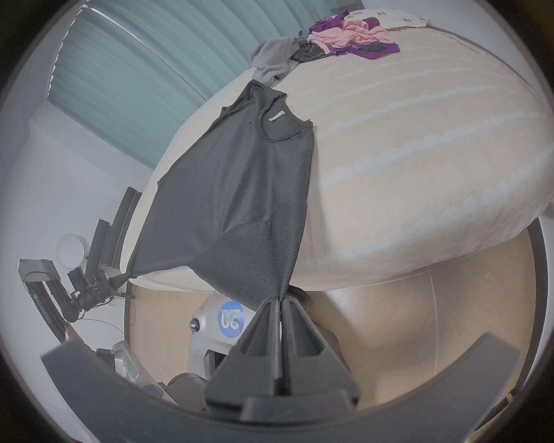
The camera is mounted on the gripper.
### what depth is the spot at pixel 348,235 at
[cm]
about 12.6 cm

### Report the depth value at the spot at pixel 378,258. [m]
about 0.126 m

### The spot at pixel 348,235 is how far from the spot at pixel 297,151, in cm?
about 12.1 cm

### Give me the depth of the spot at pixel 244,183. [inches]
about 8.3 in

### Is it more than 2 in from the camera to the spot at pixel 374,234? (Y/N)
Y

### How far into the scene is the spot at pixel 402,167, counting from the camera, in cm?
about 10.9 cm

